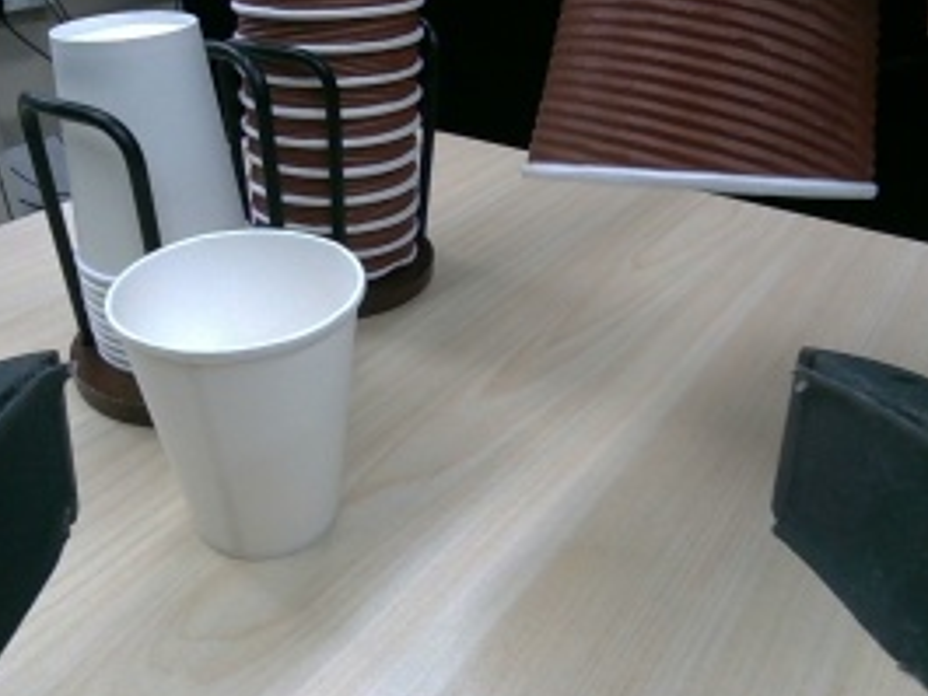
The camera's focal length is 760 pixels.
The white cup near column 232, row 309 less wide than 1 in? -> no
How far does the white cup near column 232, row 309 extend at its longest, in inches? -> 4.2
